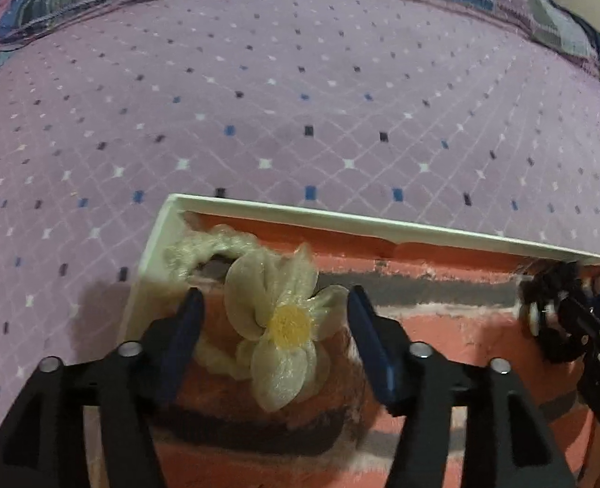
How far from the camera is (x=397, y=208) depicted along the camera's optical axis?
169mm

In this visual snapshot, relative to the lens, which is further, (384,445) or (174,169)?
(174,169)

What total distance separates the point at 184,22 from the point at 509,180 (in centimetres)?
43.0

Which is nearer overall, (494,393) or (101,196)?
(494,393)

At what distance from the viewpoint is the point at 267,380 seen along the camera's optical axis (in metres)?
0.104

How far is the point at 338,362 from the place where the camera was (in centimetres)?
13.2

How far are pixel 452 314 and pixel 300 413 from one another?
3.79 inches

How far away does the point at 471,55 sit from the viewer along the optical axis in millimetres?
307

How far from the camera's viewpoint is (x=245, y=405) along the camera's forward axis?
12.0 centimetres

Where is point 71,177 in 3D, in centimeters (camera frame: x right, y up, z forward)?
(-17.8, 4.9, 17.3)

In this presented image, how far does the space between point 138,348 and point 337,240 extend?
10.1cm

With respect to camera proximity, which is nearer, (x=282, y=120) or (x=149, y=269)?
(x=149, y=269)

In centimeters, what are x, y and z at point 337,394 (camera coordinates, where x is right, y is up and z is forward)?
(1.9, -7.2, 12.6)

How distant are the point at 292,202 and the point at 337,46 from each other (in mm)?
223

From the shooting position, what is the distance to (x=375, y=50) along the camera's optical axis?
0.272m

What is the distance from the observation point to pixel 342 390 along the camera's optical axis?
12.7 cm

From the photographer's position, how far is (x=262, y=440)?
11.4 centimetres

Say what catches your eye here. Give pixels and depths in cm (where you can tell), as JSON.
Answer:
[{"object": "shallow white-rimmed tray", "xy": [321, 216], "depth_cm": 13.0}, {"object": "cream flower hair tie", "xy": [274, 321]}]
